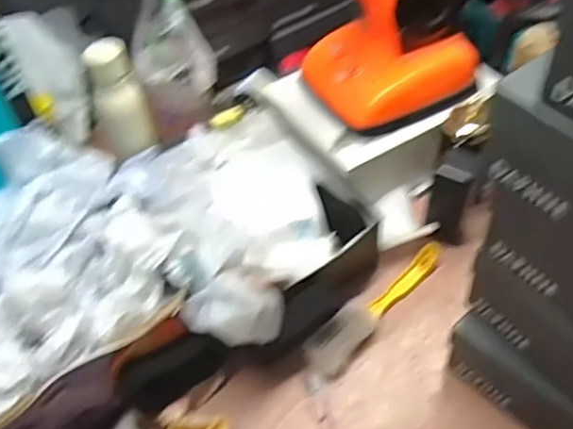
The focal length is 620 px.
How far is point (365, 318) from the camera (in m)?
0.79
